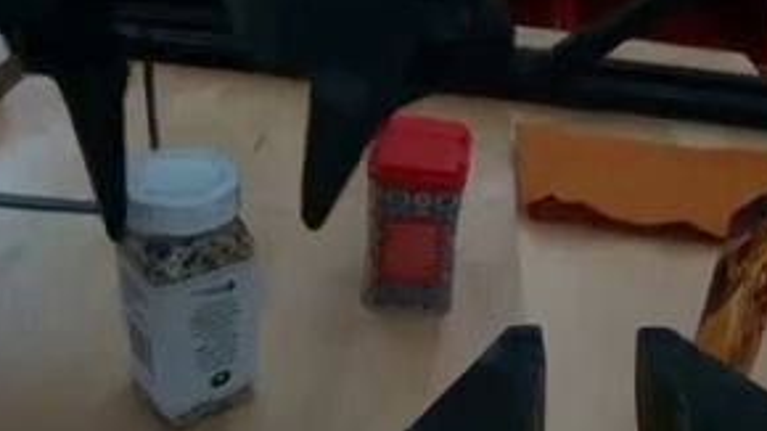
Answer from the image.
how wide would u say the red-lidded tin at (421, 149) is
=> Maybe 4.1 centimetres.
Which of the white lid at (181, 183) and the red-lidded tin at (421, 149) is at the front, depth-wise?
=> The white lid, it seems.
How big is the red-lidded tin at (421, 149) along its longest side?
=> About 9.6 centimetres.
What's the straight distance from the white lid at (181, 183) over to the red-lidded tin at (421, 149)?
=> Close to 12.7 centimetres.
